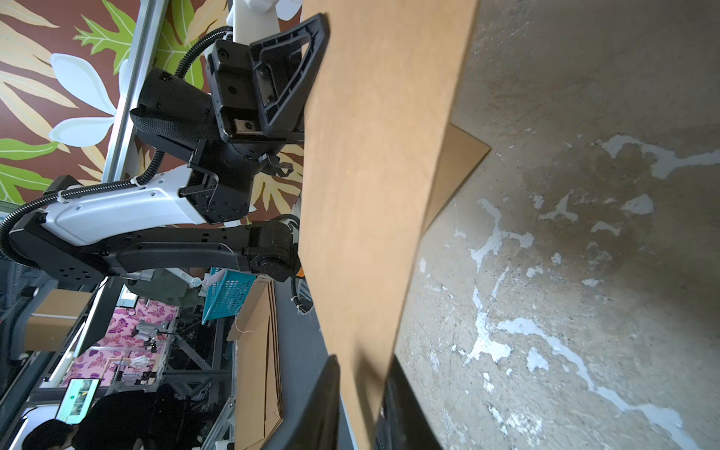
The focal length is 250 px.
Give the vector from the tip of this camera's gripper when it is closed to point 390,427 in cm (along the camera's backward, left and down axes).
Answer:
(2.7, -0.8, 0.1)

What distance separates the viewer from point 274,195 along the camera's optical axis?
29.30 inches

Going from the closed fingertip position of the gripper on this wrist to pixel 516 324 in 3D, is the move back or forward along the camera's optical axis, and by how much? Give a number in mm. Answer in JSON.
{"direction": "forward", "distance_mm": 125}

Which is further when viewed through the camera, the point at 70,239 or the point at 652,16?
the point at 70,239

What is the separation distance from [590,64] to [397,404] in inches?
12.35

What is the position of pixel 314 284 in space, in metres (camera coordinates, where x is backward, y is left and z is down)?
(-0.171, 0.029, 0.038)

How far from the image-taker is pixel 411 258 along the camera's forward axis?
69 millimetres

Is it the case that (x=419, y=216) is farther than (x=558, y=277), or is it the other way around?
(x=558, y=277)

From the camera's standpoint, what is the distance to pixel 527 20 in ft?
0.969

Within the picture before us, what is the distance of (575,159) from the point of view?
0.218 m

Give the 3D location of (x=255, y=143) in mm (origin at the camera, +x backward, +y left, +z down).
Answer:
(-223, 91, -67)

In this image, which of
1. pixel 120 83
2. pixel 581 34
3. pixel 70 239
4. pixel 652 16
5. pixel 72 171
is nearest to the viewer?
pixel 652 16

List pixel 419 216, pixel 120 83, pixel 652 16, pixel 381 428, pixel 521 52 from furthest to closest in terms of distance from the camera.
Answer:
pixel 120 83
pixel 521 52
pixel 652 16
pixel 381 428
pixel 419 216

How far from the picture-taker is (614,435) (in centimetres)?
16.0

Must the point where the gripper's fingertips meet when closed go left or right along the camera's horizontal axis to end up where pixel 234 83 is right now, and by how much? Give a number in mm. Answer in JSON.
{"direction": "left", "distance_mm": 97}

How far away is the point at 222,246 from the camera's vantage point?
41.2 centimetres

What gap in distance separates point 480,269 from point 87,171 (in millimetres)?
795

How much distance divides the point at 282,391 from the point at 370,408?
52.2 centimetres

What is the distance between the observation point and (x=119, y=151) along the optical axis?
0.540 meters

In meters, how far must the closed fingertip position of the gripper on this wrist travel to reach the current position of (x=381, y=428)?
0.080

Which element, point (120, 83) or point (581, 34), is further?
point (120, 83)

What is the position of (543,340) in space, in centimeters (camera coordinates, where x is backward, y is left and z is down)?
(-20.1, -14.7, 8.7)

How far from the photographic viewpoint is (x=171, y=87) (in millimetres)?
236

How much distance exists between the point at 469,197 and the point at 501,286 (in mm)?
100

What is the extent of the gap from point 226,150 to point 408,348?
0.963ft

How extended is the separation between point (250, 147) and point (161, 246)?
26.2cm

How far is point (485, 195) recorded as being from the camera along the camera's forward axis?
0.909 ft
